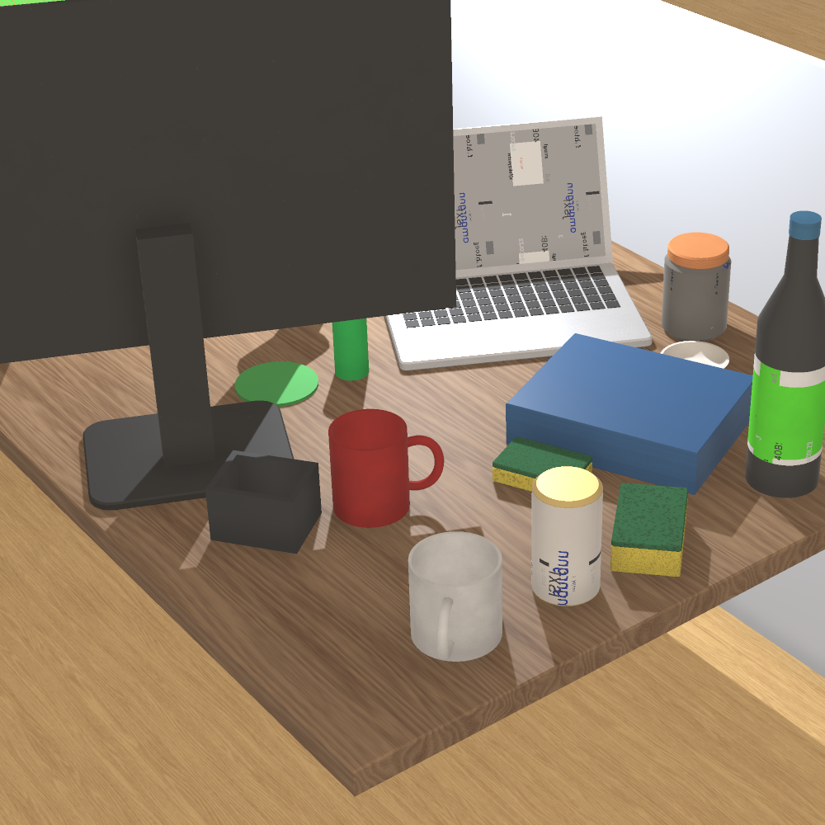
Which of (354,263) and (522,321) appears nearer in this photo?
(354,263)

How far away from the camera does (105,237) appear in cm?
182.6

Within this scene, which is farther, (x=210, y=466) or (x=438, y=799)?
(x=438, y=799)

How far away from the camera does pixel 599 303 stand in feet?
7.305

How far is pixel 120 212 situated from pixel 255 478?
0.303 metres

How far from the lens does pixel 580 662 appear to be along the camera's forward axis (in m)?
1.682

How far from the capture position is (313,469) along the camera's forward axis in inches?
72.46

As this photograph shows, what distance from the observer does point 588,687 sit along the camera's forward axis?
2.642m

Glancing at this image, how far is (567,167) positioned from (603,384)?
41.8 centimetres

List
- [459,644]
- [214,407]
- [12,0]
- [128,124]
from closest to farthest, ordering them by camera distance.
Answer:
[459,644]
[128,124]
[214,407]
[12,0]

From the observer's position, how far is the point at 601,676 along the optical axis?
104.86 inches

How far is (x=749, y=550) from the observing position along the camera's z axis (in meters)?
1.806

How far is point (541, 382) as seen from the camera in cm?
199.3

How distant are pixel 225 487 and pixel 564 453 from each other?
1.177ft

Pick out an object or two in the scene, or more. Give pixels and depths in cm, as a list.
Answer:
- bottle (789, 374): 180.6 cm
- monitor (215, 198): 182.9 cm

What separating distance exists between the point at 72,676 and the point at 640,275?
104.6 cm

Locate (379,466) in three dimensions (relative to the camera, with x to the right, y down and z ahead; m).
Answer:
(-0.033, 0.054, 1.822)

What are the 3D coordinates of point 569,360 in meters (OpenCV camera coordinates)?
(0.175, -0.057, 2.031)
